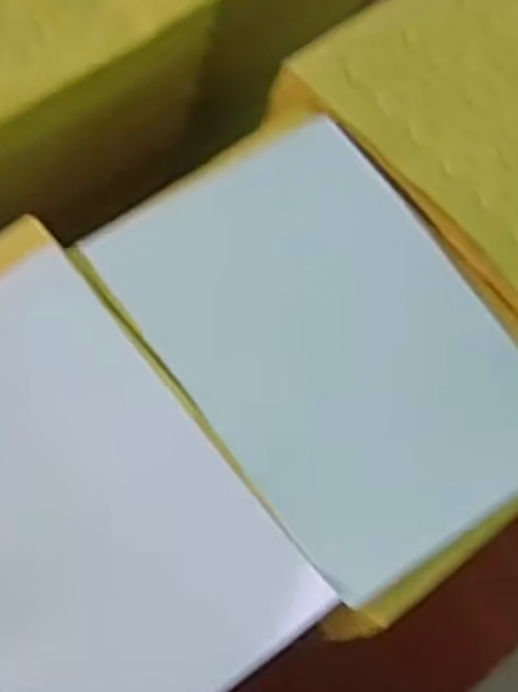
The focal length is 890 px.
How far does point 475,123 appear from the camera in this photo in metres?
0.364

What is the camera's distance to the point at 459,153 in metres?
0.356

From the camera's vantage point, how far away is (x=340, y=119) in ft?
1.161

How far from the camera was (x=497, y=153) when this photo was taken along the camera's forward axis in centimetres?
36.0

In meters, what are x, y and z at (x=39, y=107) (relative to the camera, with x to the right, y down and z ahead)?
(-0.086, -0.091, 0.349)

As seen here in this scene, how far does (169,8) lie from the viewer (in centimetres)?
37.0

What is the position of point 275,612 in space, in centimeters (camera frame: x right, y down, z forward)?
(0.4, 8.0, 26.4)

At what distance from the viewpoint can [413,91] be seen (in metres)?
0.367

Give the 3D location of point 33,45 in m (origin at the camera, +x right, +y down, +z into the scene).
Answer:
(-0.089, -0.115, 0.350)

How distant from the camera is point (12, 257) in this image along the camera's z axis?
0.982ft

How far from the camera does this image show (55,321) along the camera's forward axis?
291 mm

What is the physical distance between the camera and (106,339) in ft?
0.960
